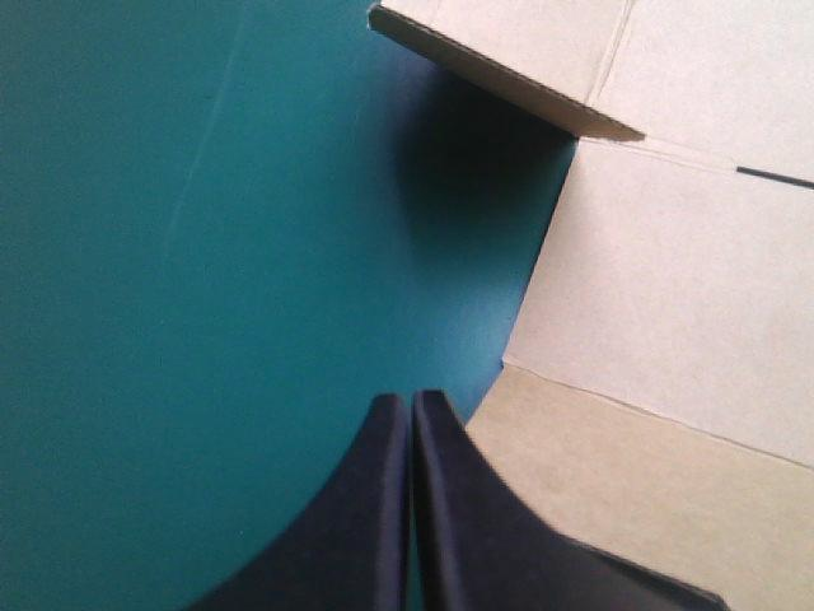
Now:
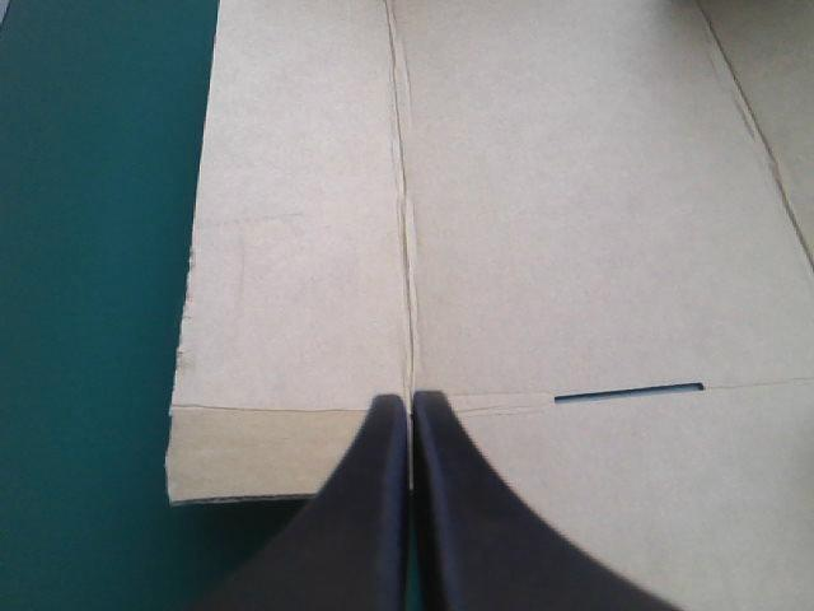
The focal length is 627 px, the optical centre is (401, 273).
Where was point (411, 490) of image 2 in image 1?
on the gripper
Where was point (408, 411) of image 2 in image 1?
on the gripper
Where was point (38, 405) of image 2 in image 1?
[20, 344]
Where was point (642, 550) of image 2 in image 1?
[700, 509]
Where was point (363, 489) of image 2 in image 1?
on the gripper
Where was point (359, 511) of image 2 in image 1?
on the gripper
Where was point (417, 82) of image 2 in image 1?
out of view
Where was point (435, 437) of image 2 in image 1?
on the gripper
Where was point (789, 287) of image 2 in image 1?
out of view
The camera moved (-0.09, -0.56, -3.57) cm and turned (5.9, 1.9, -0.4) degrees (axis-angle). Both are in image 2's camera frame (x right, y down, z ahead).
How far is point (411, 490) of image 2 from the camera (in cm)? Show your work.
In image 1: it moves with the camera, so can't triangulate
Estimated depth ≈ 10.2 cm
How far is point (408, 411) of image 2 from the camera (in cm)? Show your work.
In image 1: it moves with the camera, so can't triangulate
Estimated depth ≈ 10.6 cm
